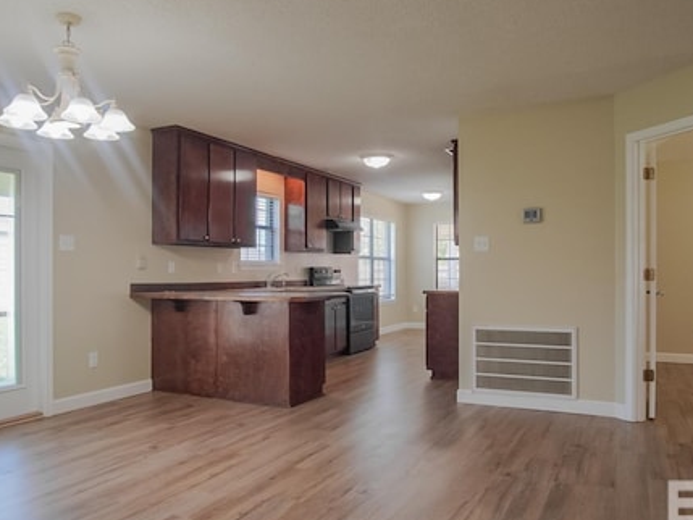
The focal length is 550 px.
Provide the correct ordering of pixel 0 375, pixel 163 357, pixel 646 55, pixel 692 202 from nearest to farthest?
pixel 646 55 → pixel 0 375 → pixel 163 357 → pixel 692 202

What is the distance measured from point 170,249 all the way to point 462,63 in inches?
130

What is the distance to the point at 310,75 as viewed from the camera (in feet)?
12.1

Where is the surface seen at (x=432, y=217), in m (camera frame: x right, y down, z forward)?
(1.67, -0.83, 10.72)

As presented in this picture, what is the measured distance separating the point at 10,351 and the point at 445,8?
3749 millimetres

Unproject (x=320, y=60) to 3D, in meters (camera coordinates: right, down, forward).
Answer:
(-0.16, -1.23, 3.43)

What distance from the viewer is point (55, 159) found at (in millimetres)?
4310

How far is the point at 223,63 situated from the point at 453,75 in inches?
58.6

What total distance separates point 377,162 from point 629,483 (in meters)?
4.03

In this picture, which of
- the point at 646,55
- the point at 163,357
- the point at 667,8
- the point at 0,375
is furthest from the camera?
the point at 163,357

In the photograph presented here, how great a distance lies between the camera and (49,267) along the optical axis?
4.24m

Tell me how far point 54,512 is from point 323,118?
344 cm

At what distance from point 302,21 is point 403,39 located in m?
0.59

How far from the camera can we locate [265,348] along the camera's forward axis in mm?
4468

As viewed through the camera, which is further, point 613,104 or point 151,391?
point 151,391

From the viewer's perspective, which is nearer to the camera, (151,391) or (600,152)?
(600,152)

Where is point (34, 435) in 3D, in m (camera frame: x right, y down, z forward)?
(-2.07, 1.17, 3.68)

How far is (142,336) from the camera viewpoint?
505cm

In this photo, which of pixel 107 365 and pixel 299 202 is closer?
pixel 107 365

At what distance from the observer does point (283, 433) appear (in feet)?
12.0

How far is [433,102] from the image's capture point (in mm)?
4266

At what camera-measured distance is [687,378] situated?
5.41 m

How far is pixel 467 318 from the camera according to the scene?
4.57 meters
